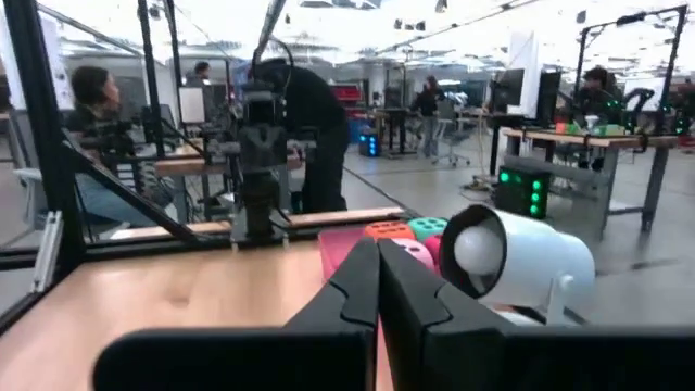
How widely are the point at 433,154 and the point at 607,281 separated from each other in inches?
151.15

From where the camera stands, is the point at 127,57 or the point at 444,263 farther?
the point at 127,57

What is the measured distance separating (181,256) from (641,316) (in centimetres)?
235.5

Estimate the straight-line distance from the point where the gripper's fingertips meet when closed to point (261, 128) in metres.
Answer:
0.497

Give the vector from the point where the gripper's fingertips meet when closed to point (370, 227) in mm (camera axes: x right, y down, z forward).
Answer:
(34, 45, 526)

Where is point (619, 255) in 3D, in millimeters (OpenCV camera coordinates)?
(2057, 478, 2629)

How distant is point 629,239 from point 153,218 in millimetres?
3536

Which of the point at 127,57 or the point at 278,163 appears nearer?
the point at 278,163

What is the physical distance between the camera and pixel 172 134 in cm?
209.4

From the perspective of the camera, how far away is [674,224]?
10.596 feet

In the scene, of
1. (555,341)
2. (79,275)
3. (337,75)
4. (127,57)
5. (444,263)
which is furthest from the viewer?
(337,75)

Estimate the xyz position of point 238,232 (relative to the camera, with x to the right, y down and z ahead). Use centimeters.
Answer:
(-23.4, 8.9, 76.9)

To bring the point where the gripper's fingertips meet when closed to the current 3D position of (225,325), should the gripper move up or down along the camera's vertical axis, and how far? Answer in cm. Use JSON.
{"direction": "down", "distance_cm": 16.8}

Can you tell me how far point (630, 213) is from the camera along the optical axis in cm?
336.7

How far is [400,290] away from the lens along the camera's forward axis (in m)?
0.076

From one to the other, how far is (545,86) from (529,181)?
1272mm

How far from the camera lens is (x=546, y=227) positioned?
40.0 cm

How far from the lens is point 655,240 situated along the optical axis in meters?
2.900

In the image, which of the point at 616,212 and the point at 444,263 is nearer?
the point at 444,263

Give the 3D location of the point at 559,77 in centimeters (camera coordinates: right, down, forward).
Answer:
(230.6, -123.4, 377.5)

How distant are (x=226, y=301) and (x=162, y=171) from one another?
1520mm

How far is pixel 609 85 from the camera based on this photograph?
3338mm

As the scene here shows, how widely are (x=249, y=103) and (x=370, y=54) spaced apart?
5.289m

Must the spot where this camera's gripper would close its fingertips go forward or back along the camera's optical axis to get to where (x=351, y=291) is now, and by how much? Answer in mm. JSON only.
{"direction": "back", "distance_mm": 39}

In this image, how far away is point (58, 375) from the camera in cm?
40.3

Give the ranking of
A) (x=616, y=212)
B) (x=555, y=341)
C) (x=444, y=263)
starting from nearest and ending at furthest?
(x=555, y=341)
(x=444, y=263)
(x=616, y=212)

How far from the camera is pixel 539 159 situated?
3.760 m
